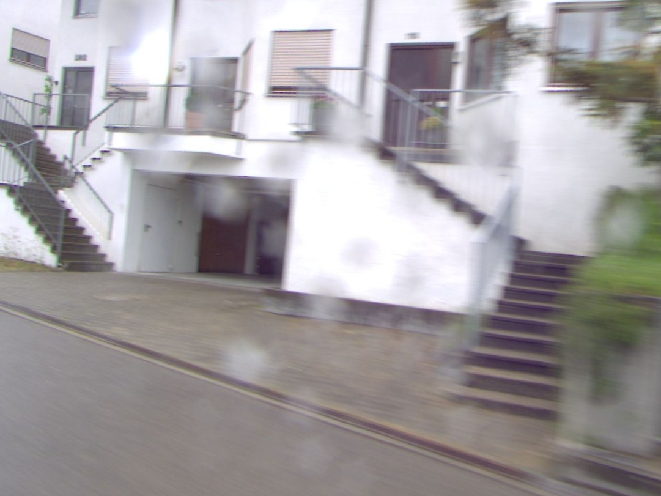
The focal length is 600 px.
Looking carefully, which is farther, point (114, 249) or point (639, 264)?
point (114, 249)

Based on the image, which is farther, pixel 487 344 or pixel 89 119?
pixel 89 119

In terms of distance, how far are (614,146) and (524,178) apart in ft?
4.63

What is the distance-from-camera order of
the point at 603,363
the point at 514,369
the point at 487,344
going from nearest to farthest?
1. the point at 603,363
2. the point at 514,369
3. the point at 487,344

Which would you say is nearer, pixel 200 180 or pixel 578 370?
pixel 578 370

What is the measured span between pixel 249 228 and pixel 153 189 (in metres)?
4.41

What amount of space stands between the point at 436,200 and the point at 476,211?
606 millimetres

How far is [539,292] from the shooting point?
22.6ft

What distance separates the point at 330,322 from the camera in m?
8.71

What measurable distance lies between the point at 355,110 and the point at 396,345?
5.77 meters

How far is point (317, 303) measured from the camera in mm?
8850

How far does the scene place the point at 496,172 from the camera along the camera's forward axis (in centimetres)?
929

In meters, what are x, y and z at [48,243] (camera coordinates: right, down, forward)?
(-5.90, -0.09, 14.14)

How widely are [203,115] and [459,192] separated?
694 centimetres

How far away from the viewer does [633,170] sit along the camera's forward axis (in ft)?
27.4

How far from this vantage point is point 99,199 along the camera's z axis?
50.7ft

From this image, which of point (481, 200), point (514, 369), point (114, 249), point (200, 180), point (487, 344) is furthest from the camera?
point (200, 180)

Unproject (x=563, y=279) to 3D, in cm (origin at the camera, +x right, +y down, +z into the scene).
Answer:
(295, 38, 728)

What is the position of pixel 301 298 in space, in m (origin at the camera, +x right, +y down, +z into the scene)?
(-0.39, 0.71, 8.95)

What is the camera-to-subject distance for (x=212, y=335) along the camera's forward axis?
24.7 feet

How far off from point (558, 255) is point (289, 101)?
711 centimetres

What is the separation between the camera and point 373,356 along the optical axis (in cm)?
681

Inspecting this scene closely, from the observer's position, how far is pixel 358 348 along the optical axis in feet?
23.8
